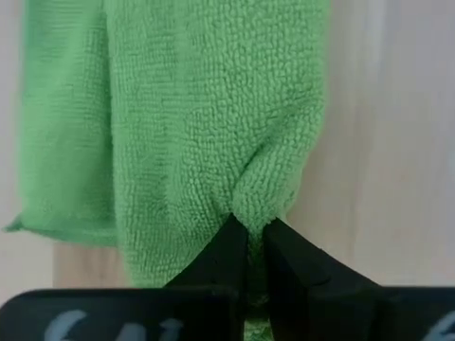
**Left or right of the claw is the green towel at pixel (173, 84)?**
left

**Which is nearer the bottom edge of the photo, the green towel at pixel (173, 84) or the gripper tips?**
the gripper tips

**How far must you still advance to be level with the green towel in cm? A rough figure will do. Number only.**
2

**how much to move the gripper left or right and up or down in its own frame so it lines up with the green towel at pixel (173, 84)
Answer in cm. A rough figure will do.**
left by 3, up by 5

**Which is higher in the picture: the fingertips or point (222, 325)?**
the fingertips

